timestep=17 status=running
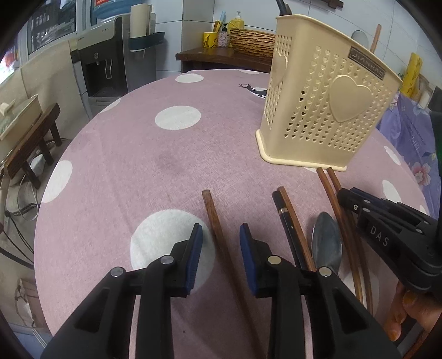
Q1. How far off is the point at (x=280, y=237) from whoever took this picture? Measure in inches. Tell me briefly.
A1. Its depth is about 5.2 inches.

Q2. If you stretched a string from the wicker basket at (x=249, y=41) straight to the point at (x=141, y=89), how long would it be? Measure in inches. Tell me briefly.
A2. Just about 21.7 inches.

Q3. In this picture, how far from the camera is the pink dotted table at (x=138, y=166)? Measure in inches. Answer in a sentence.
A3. The camera is 6.5 inches from the pink dotted table at (x=138, y=166).

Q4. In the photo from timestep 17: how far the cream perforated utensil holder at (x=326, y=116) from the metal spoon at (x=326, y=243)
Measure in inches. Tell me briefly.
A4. Roughly 4.6 inches in a straight line.

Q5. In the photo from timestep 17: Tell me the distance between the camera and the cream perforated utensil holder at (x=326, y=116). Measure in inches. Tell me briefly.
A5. Roughly 5.1 inches from the viewpoint.

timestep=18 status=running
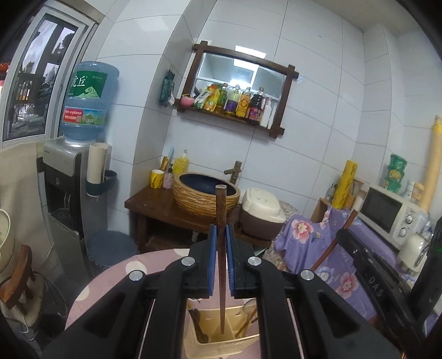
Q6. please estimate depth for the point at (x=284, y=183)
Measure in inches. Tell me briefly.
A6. 47.9 inches.

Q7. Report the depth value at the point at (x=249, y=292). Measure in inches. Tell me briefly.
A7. It's roughly 2.6 inches from the lens.

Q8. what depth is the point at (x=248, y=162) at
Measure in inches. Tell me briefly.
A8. That's 46.6 inches.

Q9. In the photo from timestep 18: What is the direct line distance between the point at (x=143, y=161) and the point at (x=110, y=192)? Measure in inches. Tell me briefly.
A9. approx 11.0 inches

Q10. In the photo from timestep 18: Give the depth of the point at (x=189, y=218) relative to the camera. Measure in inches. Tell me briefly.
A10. Estimated at 32.8 inches.

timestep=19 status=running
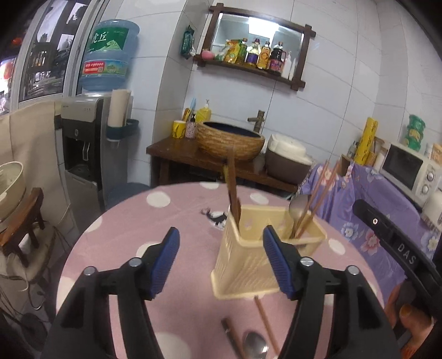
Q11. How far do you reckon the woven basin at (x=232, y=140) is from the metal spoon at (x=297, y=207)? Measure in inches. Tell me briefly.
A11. My estimate is 23.2 inches.

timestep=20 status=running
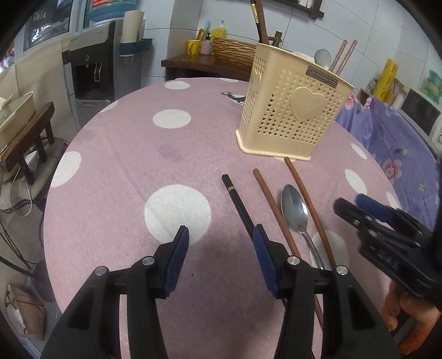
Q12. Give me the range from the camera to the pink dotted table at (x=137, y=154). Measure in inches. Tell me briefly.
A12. 8.1 inches or so.

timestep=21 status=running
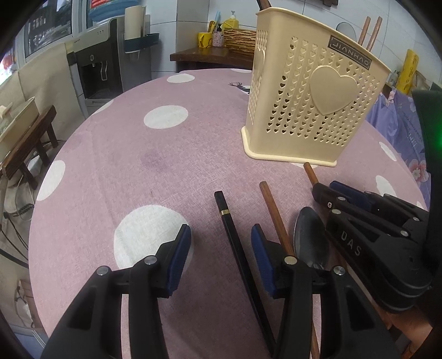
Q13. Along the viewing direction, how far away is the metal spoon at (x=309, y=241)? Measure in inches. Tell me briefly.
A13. I'd estimate 4.5 inches.

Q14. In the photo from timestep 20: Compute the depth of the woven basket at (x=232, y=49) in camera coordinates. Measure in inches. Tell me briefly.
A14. The camera is 23.6 inches from the woven basket at (x=232, y=49).

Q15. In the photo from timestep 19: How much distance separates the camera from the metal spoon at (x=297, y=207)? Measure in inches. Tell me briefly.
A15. That's 9.3 inches.

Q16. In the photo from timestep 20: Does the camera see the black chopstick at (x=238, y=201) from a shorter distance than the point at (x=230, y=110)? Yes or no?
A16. yes

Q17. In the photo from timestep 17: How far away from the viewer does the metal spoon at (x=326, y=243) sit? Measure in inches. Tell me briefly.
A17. 4.4 inches from the camera.

